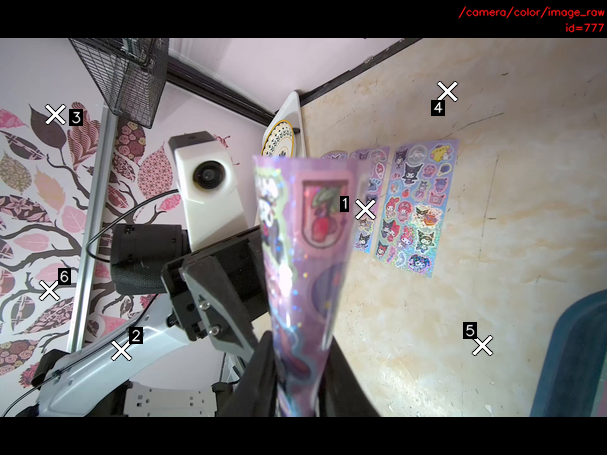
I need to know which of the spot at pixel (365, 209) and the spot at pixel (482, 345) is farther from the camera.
The spot at pixel (365, 209)
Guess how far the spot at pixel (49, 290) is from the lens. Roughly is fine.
55 centimetres
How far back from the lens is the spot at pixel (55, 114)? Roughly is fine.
52 centimetres
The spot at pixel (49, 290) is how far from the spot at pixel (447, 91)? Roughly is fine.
95 centimetres
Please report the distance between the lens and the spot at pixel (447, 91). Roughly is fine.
29 centimetres
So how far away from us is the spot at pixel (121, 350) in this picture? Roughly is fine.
26 centimetres
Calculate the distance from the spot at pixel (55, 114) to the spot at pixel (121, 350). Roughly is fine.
61 centimetres
